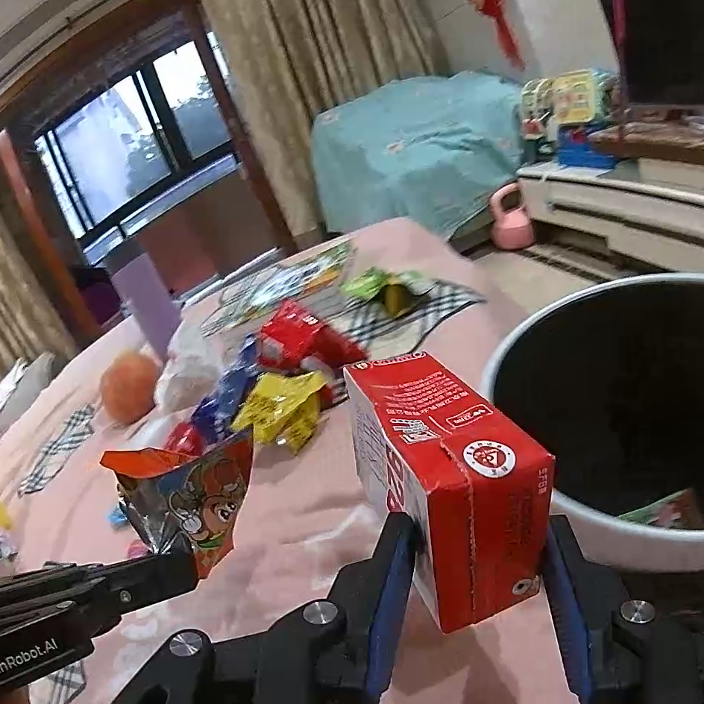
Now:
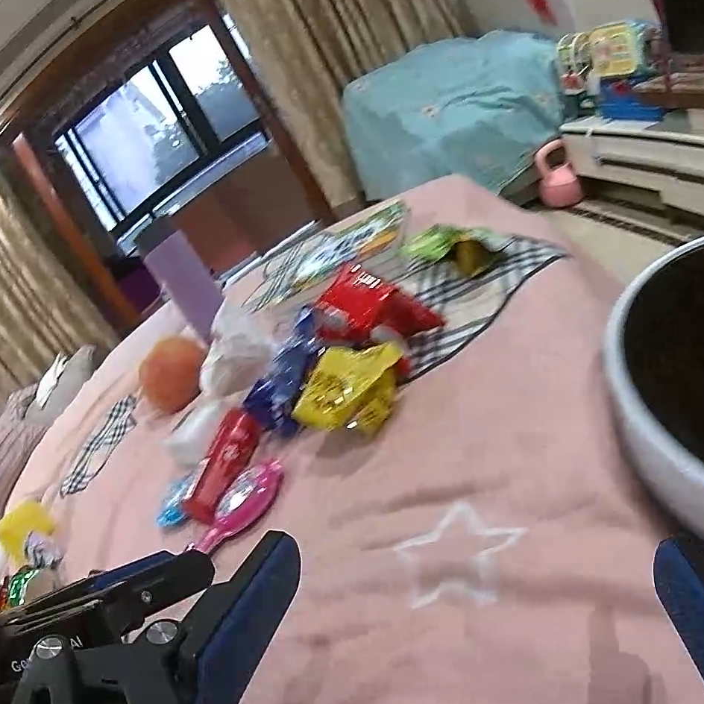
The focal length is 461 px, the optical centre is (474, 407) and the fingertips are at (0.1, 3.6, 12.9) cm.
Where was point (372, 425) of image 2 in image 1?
[297, 441]
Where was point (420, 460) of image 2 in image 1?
[333, 471]
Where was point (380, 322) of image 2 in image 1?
[310, 354]
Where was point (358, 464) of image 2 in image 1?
[283, 474]
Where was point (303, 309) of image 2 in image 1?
[248, 338]
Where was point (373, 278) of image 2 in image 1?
[308, 315]
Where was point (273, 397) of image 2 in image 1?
[216, 413]
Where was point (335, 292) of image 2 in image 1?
[274, 325]
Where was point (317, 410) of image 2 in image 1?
[251, 426]
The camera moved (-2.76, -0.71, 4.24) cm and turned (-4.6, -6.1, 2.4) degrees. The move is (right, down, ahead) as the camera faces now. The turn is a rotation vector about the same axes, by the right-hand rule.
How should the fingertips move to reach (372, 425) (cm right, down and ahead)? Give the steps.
In image 1: (297, 441)
Lens distortion: too large to triangulate
Depth by eye ≈ 26.7 cm
Right of the camera = (x - centre x) * depth / focal length = (372 - 474) * 26.7 / 461 = -5.9 cm
Down from the camera = (y - centre y) * depth / focal length = (425 - 407) * 26.7 / 461 = 1.0 cm
Offset = (right, down, depth) - fingertips = (-5.9, 1.0, 26.7) - (0.1, 3.6, 12.9) = (-6.0, -2.6, 13.8) cm
Between the fingers? no
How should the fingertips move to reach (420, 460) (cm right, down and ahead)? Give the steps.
In image 1: (333, 471)
Lens distortion: too large to triangulate
Depth by eye ≈ 23.8 cm
Right of the camera = (x - centre x) * depth / focal length = (420 - 474) * 23.8 / 461 = -2.8 cm
Down from the camera = (y - centre y) * depth / focal length = (460 - 407) * 23.8 / 461 = 2.7 cm
Offset = (right, down, depth) - fingertips = (-2.8, 2.7, 23.8) - (0.1, 3.6, 12.9) = (-2.9, -0.9, 10.9) cm
Between the fingers? no
